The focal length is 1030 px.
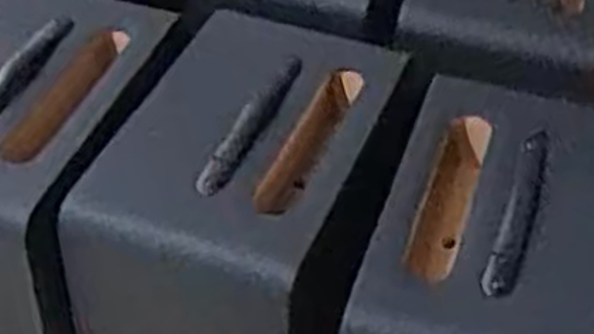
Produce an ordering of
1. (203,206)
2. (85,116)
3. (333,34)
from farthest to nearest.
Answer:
1. (333,34)
2. (85,116)
3. (203,206)

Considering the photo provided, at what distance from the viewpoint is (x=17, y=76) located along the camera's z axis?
48.43 inches

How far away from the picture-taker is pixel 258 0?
1.415 meters

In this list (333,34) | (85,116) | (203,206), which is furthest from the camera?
(333,34)

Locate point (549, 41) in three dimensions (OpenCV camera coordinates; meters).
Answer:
(0.298, -0.148, 1.216)

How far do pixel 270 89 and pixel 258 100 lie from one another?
2.8 cm

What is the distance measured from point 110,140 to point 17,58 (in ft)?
0.624

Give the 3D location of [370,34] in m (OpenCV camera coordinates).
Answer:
(0.097, -0.175, 1.359)

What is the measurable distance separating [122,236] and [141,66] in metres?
0.254

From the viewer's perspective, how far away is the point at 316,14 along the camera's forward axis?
1.404 metres

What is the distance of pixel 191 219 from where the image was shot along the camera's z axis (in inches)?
41.81

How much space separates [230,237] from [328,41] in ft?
1.191

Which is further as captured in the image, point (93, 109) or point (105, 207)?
point (93, 109)

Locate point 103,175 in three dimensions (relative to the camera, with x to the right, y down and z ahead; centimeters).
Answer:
(-20.9, 0.9, 111.2)

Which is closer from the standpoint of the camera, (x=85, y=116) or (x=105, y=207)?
(x=105, y=207)

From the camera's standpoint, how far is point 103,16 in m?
1.348

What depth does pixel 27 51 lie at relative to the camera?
125.7 centimetres

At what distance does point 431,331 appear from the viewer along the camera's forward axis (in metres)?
1.013

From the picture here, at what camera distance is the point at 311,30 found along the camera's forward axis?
52.63 inches

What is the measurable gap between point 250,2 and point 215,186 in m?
0.401

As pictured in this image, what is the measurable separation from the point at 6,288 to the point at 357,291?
0.495 m

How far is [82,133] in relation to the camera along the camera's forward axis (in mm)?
1174
